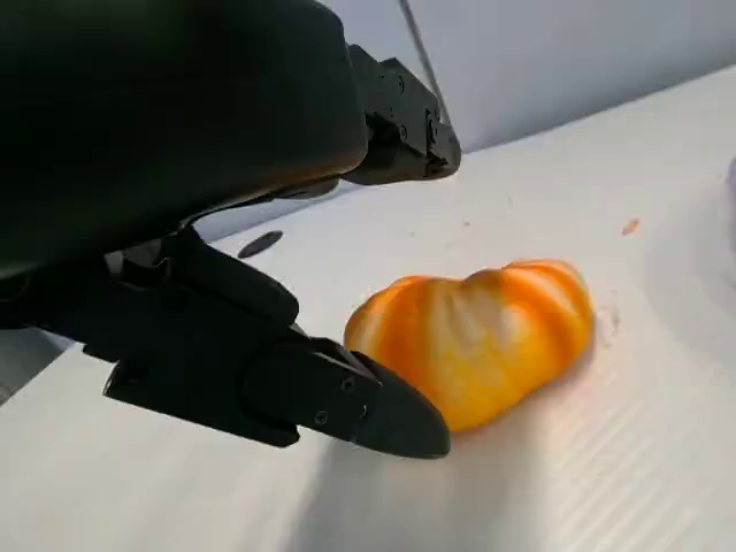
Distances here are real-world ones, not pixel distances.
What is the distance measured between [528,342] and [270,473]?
0.13 meters

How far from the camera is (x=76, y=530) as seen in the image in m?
0.23

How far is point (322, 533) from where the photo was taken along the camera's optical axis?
0.554ft

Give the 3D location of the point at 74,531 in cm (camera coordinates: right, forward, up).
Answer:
(-15.5, 23.1, -13.2)

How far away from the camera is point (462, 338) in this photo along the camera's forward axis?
166 mm

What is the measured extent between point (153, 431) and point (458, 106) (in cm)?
35.5

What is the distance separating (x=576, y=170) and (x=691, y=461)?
22.8 cm

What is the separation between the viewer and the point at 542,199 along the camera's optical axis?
0.990 feet

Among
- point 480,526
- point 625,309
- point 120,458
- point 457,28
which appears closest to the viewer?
point 480,526

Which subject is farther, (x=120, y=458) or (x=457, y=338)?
(x=120, y=458)

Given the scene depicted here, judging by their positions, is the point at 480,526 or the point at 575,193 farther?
the point at 575,193

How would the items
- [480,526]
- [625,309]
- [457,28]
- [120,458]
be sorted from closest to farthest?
[480,526], [625,309], [120,458], [457,28]

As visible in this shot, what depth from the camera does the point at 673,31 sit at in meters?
0.34

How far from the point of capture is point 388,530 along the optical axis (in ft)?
0.52

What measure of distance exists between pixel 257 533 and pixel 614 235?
0.23 metres

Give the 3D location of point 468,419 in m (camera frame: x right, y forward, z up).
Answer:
(0.034, 0.165, -0.052)

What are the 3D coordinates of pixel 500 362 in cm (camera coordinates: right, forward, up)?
(4.6, 16.4, -3.1)

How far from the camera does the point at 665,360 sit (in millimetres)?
167

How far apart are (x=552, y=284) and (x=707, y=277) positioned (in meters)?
0.07

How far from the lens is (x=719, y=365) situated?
0.16 m

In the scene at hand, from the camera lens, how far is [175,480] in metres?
0.23

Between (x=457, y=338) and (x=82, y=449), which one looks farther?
(x=82, y=449)

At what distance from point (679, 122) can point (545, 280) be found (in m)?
0.22
